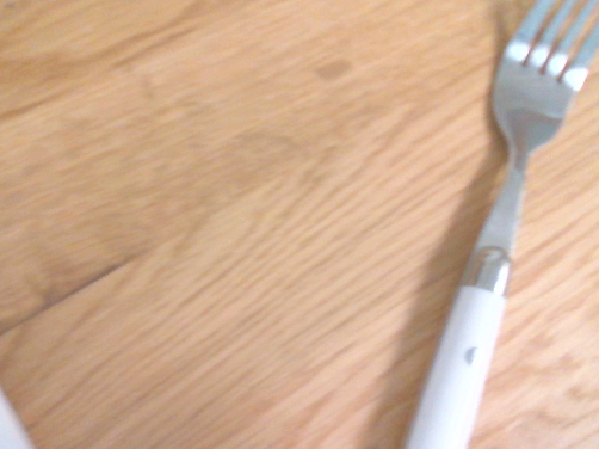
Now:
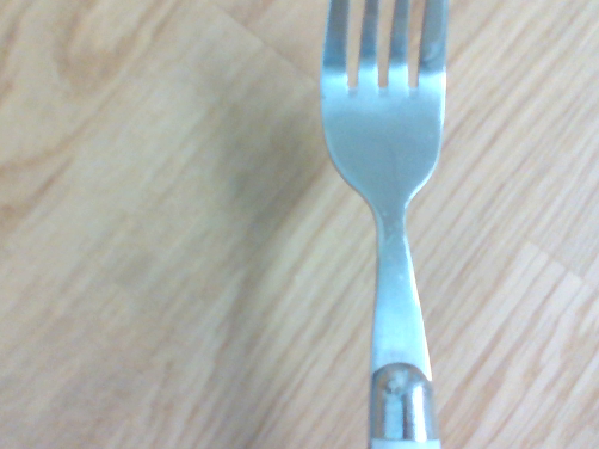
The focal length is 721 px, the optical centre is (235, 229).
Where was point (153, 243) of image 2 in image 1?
[351, 54]
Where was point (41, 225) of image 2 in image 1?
[272, 3]
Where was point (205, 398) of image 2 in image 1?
[347, 185]
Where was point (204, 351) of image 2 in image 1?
[359, 151]
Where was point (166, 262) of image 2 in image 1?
[356, 73]
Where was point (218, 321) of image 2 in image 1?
[378, 134]
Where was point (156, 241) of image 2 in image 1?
[354, 55]
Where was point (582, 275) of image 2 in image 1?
out of view
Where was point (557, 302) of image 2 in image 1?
out of view
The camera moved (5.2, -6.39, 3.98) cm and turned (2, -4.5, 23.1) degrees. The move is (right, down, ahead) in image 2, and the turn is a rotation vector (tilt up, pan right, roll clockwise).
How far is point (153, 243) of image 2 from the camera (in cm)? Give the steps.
Match in image 1: (351, 54)
Lens distortion: small
Without the rotation = (351, 54) rotated by (-2, 4.5, -23.1) degrees = (333, 35)
Disparity in y = 35 − 243 = -208 px
Pixels from centre = 35 − 229 = -194 px
Depth = (focal length × move down − pixels from centre × move ahead) / disparity = (721 × (-6.39) − (-194) × 3.98) / (-208) = (-4607.19 − (-772.12)) / (-208) = -3835.07 / (-208) = 18.4 cm
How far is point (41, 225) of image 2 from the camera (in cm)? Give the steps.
Match in image 1: (272, 3)
Lens distortion: small
Without the rotation = (272, 3) rotated by (-2, 4.5, -23.1) degrees = (241, 22)
Disparity in y = 22 − 225 = -203 px
Pixels from centre = 22 − 229 = -207 px
Depth = (focal length × move down − pixels from centre × move ahead) / disparity = (721 × (-6.39) − (-207) × 3.98) / (-203) = (-4607.19 − (-823.86)) / (-203) = -3783.33 / (-203) = 18.6 cm
